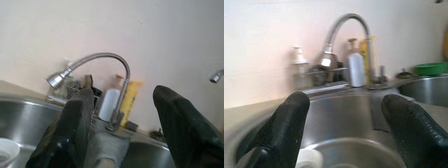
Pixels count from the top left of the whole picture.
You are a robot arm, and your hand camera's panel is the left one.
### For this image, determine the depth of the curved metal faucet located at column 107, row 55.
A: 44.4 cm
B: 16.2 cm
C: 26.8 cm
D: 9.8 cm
A: 44.4 cm

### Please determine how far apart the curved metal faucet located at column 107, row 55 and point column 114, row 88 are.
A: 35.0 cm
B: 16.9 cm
B: 16.9 cm

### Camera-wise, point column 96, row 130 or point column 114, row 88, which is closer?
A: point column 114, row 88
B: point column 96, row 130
B: point column 96, row 130

